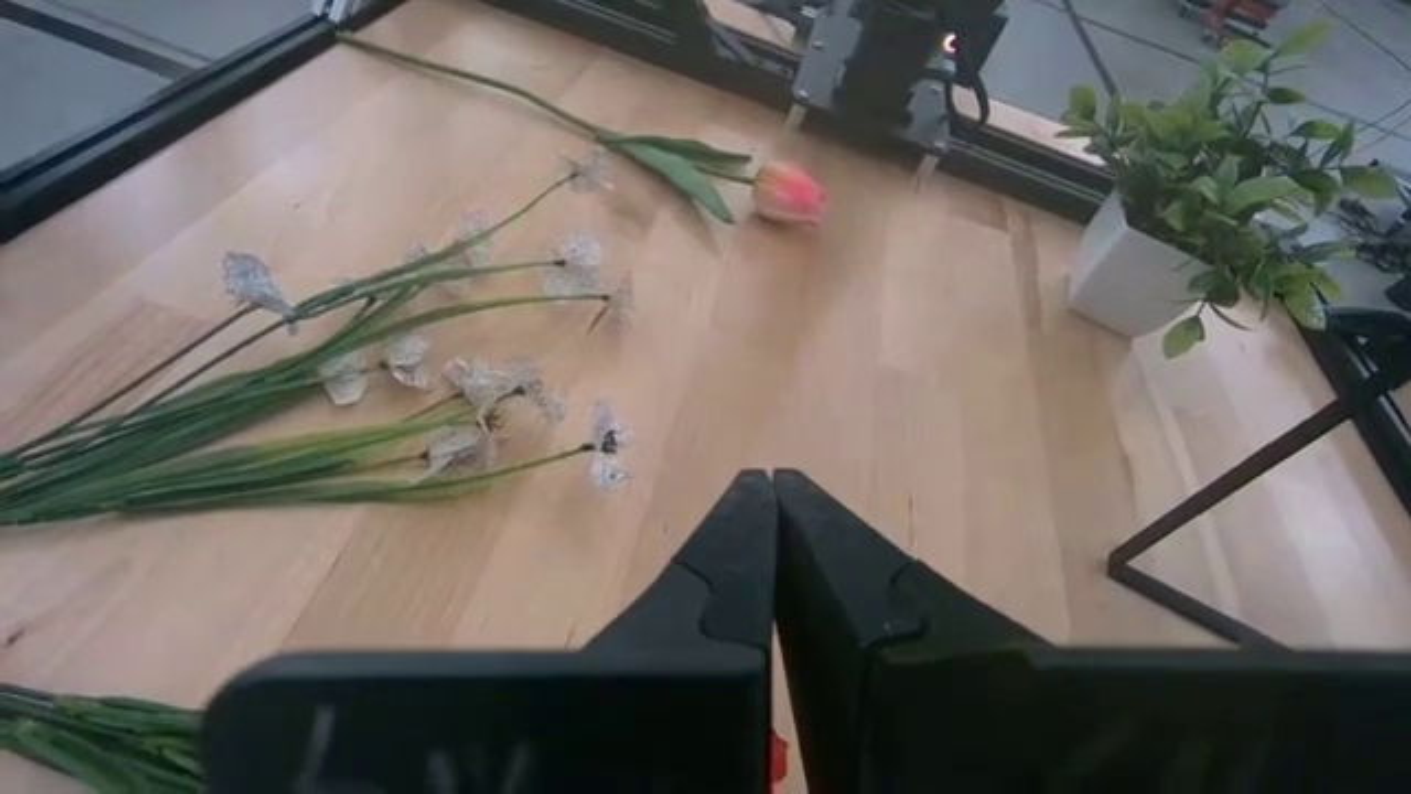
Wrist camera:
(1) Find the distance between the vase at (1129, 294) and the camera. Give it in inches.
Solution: Its depth is about 17.3 in.
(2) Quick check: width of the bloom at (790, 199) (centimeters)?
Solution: About 4.2 cm, judging by the image.
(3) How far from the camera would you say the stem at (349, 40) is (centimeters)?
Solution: Maybe 46.1 cm.
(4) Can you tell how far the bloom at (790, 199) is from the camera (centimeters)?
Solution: Somewhere near 42.5 cm.
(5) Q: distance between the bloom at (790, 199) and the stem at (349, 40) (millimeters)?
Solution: ~306 mm
